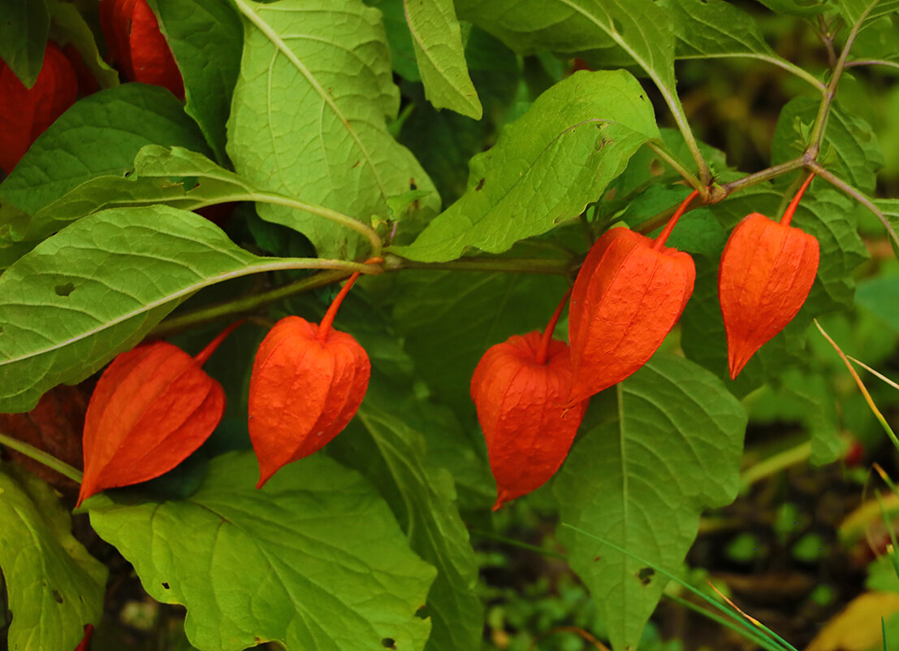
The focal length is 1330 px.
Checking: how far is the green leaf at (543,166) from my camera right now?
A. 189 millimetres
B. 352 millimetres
B
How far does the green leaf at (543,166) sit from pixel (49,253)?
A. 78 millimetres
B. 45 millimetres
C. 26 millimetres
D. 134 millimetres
D
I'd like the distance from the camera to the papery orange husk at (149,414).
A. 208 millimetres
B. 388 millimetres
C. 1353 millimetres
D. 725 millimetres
B
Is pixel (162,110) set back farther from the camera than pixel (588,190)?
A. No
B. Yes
B
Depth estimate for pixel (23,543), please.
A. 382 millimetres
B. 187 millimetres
A
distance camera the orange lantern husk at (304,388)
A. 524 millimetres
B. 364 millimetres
B
